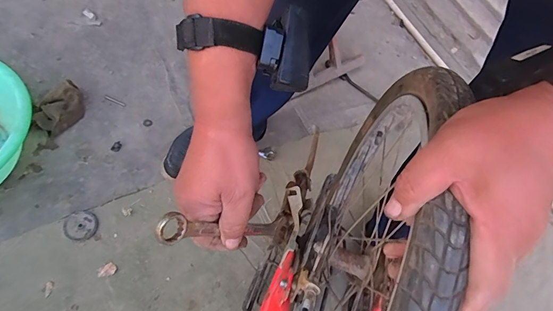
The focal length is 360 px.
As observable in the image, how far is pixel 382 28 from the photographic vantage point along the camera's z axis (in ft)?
3.997

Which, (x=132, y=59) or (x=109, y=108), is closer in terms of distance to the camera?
(x=109, y=108)

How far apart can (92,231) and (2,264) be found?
14.6 cm

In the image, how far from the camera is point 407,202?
237 millimetres

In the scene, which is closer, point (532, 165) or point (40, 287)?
point (532, 165)

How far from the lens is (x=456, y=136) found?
222mm

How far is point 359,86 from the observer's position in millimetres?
1079

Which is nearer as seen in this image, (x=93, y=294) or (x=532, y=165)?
(x=532, y=165)

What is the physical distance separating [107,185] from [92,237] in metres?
0.114

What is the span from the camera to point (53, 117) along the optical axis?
0.770 metres

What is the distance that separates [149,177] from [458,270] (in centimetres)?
68.7

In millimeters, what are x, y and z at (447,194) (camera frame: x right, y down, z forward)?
(109, 25, 230)

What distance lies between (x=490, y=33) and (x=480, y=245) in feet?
4.147

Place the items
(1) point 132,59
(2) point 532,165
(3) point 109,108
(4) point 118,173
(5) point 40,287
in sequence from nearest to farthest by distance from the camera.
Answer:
(2) point 532,165, (5) point 40,287, (4) point 118,173, (3) point 109,108, (1) point 132,59

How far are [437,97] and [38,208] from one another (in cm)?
72.7

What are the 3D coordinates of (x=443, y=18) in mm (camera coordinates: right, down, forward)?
(579, -472, 1259)

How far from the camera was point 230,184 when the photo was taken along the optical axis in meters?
0.304

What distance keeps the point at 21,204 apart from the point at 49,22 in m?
0.518

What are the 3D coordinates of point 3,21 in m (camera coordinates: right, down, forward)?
(-0.684, -0.335, 0.911)

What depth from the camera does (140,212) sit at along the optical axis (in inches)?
28.97

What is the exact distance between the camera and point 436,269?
0.700ft

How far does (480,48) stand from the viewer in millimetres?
1217

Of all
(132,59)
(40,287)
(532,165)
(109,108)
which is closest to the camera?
(532,165)
